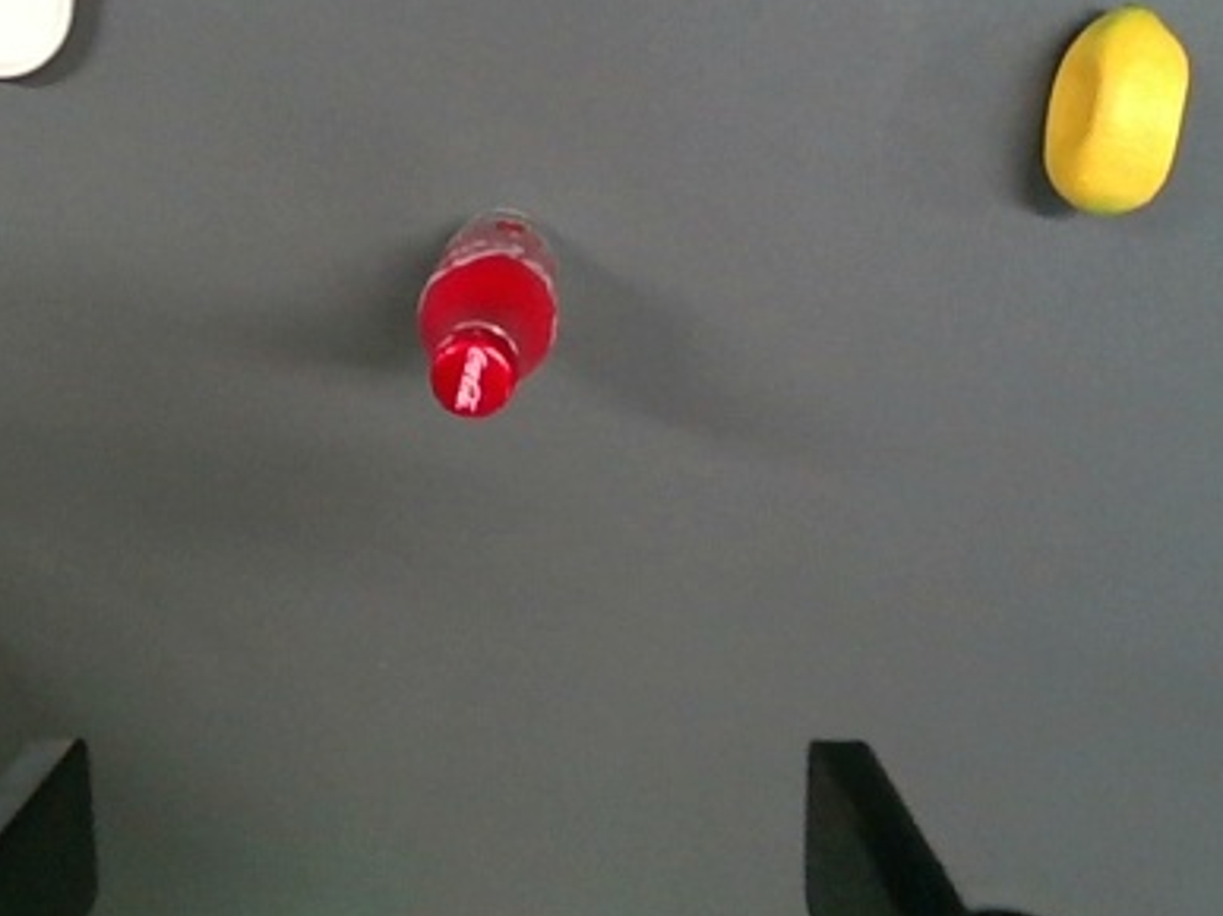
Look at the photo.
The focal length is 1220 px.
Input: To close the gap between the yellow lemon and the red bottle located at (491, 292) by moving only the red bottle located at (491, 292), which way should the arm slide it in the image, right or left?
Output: right
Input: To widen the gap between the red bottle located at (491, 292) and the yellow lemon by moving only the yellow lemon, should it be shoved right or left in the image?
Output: right
